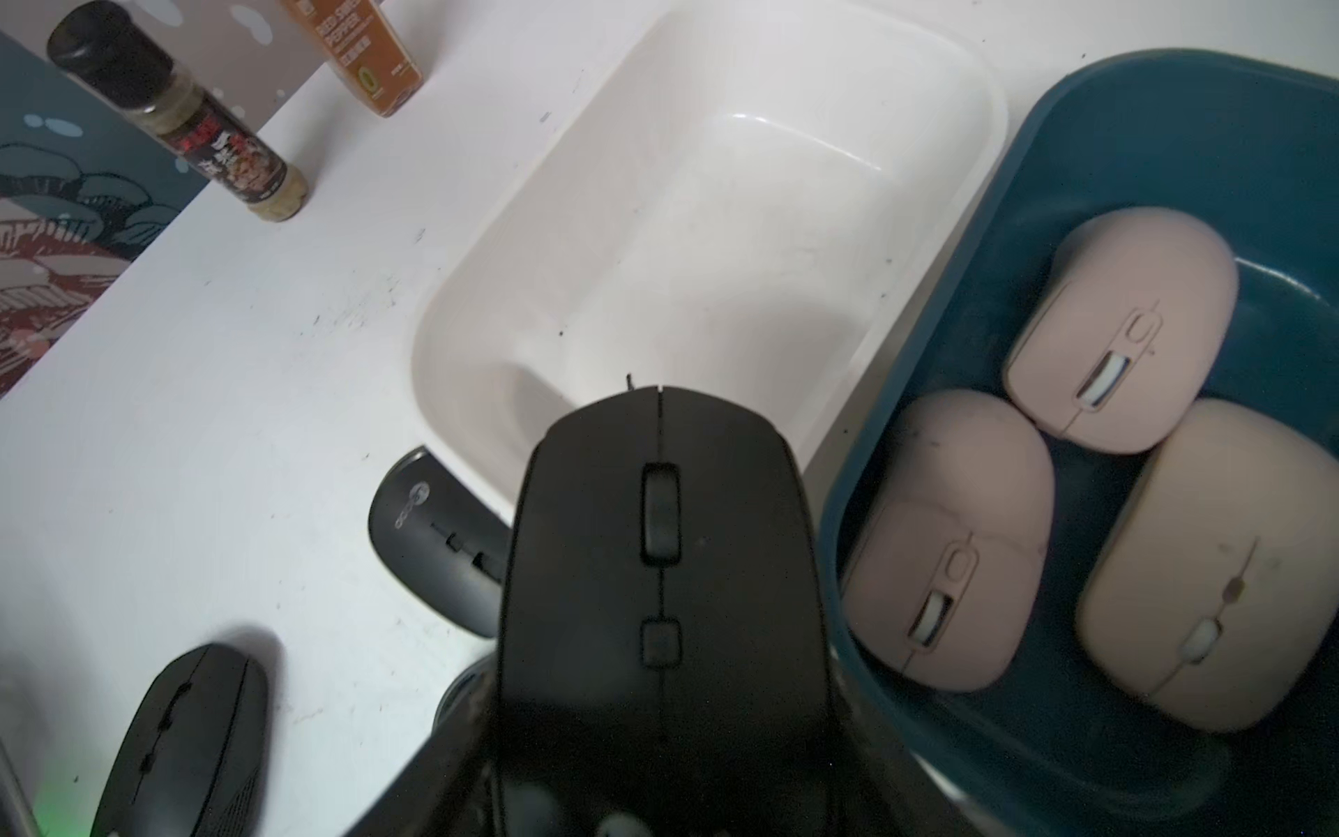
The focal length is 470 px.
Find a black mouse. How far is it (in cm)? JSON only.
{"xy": [662, 566], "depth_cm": 7.9}
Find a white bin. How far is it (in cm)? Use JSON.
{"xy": [761, 238], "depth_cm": 24.6}
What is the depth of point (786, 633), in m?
0.08
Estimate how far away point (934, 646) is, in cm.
16.1
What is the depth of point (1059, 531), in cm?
18.6
